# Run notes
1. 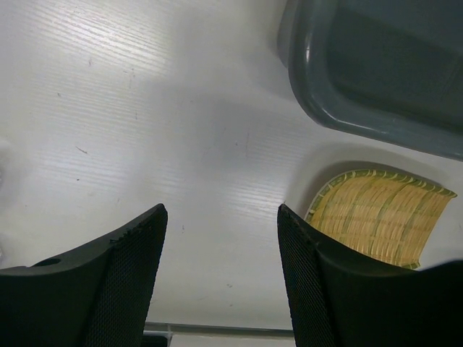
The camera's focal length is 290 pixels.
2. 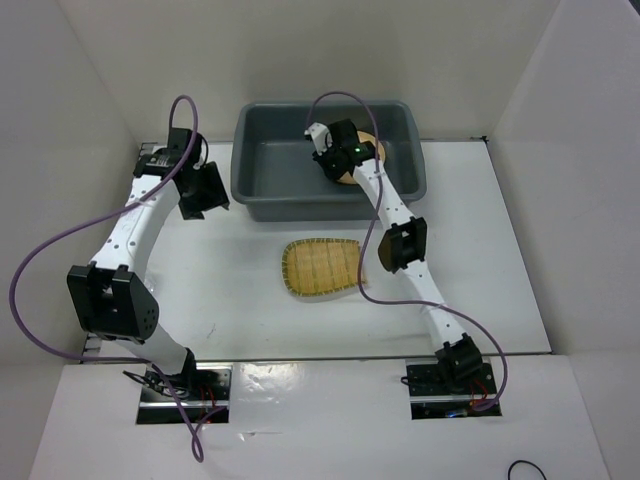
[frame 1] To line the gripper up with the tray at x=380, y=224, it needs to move 8 inches to the right.
